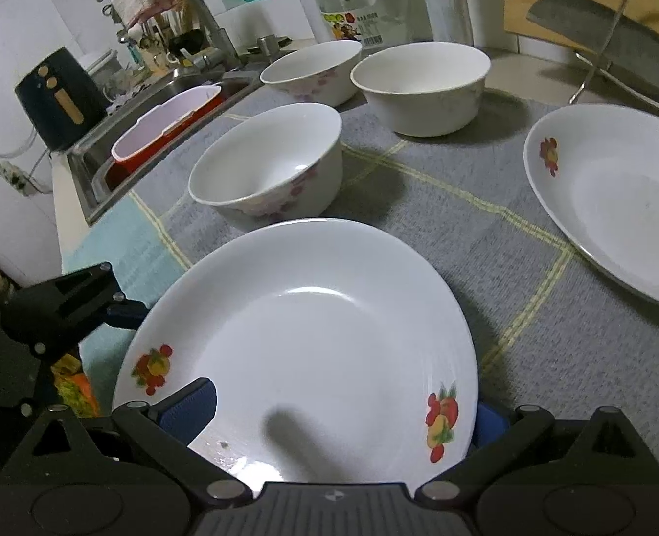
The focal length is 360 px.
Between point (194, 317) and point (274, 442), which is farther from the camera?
point (194, 317)

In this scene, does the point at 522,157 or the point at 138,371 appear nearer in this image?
the point at 138,371

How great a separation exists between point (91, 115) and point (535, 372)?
1.163 metres

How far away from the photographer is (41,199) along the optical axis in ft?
4.434

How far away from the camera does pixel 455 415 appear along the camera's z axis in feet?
0.381

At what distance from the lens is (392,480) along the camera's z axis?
12.2 centimetres

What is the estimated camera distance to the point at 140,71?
3.443ft

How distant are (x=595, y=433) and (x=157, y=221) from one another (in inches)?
13.75

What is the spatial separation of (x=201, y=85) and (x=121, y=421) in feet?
2.103

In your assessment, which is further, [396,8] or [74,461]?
[396,8]

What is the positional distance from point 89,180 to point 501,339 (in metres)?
0.717

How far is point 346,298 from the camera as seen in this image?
183 mm

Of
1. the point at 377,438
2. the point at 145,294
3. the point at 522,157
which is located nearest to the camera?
the point at 377,438

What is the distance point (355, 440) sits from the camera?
142mm

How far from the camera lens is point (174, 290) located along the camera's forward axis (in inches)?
7.90

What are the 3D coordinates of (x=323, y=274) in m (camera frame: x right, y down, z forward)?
(-0.003, 0.004, 0.190)

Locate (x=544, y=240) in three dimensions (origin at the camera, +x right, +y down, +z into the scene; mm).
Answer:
(121, -18, 180)

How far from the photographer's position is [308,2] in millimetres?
422

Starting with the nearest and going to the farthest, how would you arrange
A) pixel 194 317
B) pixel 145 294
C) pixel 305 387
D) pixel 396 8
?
pixel 305 387, pixel 194 317, pixel 145 294, pixel 396 8

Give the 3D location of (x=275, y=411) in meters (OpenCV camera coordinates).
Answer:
(-0.026, 0.068, 0.163)

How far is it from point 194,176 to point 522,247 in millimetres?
214

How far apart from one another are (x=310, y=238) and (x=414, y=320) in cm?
7.1

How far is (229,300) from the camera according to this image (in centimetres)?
20.4
